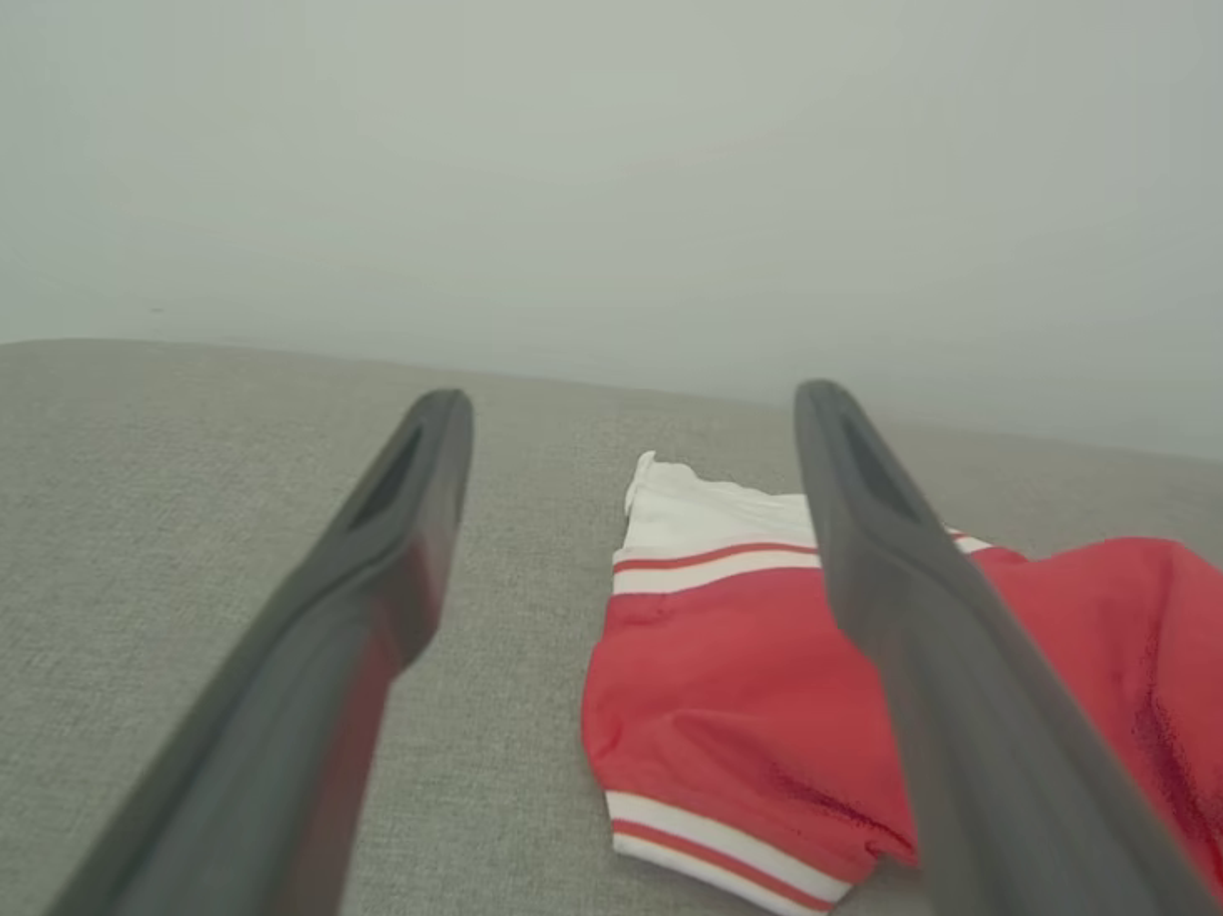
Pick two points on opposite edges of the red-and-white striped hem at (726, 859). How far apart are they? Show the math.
Real size ≈ 6.3 cm
Edge pixels: (611, 815), (834, 902)
Size in pixels = √((834 − 611)² + (902 − 815)²) = 239 px
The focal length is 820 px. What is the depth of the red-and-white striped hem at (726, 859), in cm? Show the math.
Distance = focal length × real size ÷ size in pixels = 820 × 6.3 ÷ 239 = 21.6 cm
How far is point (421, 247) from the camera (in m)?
0.635
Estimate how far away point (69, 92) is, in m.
0.584
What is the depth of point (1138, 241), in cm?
64.1
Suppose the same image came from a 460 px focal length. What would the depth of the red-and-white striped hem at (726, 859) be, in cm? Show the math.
Distance = focal length × real size ÷ size in pixels = 460 × 6.3 ÷ 239 = 12.1 cm
